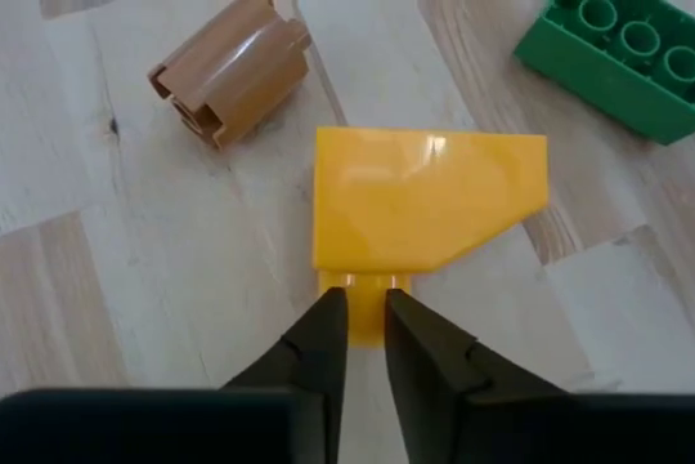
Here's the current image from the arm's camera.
**Using clock directions with 12 straight ahead, is the green block located at (x=628, y=52) nearer 3 o'clock or 9 o'clock for someone in front of the camera facing it?
(1) 9 o'clock (2) 3 o'clock**
1

**Which side of the green block located at (x=628, y=52), left or right in the camera view, faces away from the yellow block located at (x=422, y=191)?
(1) left (2) right**
2

